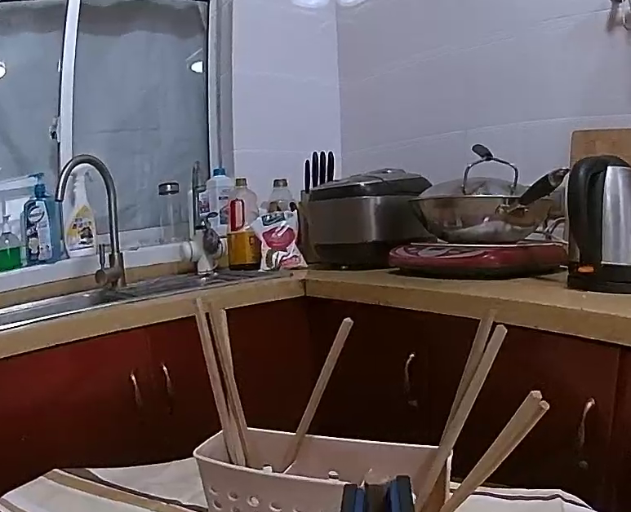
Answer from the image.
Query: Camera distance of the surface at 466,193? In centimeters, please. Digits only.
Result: 97.0
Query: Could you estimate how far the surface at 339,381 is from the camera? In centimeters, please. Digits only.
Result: 105.6
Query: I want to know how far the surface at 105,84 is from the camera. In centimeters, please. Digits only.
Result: 158.1
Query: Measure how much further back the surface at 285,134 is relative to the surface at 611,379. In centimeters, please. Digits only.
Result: 122.2
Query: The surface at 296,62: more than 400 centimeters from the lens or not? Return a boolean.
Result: false
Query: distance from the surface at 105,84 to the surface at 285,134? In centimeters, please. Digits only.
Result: 67.4
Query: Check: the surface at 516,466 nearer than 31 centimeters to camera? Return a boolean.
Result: false
